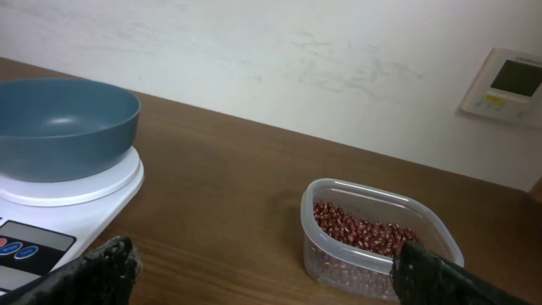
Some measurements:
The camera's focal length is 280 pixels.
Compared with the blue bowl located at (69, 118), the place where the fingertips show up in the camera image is lower.
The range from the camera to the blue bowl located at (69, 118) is 36.9 centimeters.
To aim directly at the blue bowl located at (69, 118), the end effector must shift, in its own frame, down.
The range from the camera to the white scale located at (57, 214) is 26.8 centimeters.
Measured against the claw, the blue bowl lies left.
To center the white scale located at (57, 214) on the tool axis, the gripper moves 20.9 centimeters to the left and 9.7 centimeters down.
